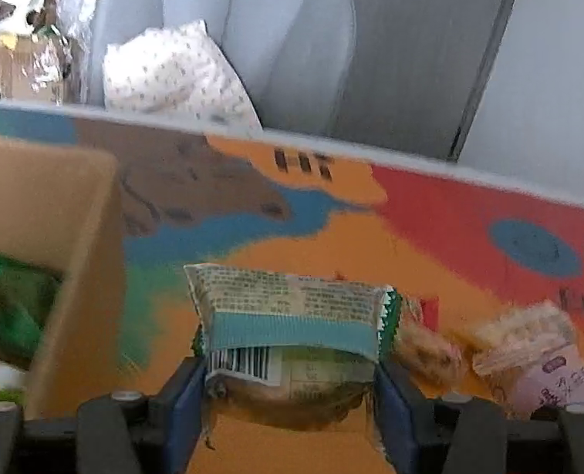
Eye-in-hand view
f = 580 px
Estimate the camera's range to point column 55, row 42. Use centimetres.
160.0
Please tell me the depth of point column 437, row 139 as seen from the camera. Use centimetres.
216.4
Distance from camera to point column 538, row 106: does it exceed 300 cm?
No.
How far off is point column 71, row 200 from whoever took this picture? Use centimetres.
25.2
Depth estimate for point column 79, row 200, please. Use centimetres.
25.3
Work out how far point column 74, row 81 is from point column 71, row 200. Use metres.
1.678
